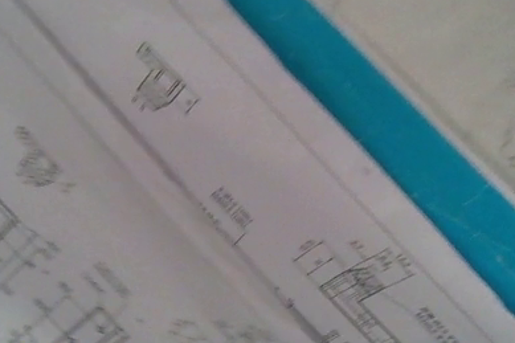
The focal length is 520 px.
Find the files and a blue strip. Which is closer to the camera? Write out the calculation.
Files: pixel (78, 118), depth ≈ 18.8 cm
Blue strip: pixel (370, 92), depth ≈ 14.3 cm
Depths: 14.3 < 18.8
Closer: blue strip
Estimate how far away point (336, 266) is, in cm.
16.9
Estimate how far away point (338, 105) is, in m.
0.149
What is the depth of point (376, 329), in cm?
17.3
